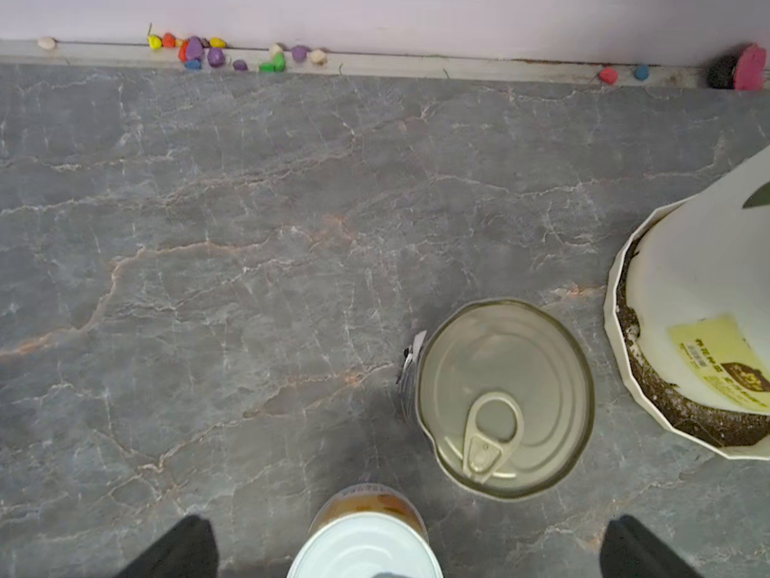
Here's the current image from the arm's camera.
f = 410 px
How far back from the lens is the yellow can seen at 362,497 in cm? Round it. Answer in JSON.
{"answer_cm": 22}
